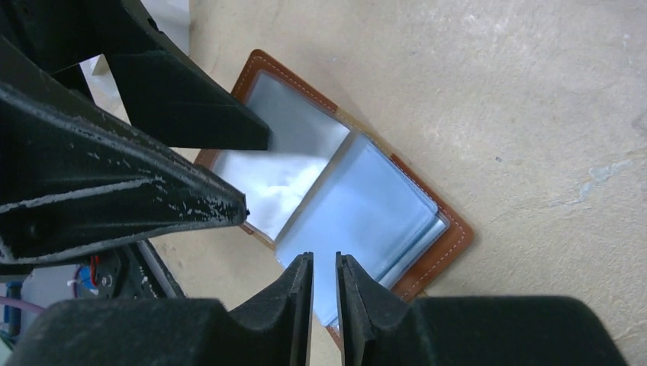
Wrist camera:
<question>Range to point <413, 76>?</question>
<answer>The depth is 0.173 meters.</answer>
<question>Could you estimate how far point <101, 35> is from the camera?</question>
<answer>The depth is 0.157 meters.</answer>
<question>Which is at less depth: point <180, 71> or point <38, 99>?</question>
<answer>Point <38, 99> is the nearer one.</answer>
<question>Depth-wise, point <536, 62> or point <196, 99>: which comes first?</question>
<answer>The closer one is point <536, 62>.</answer>
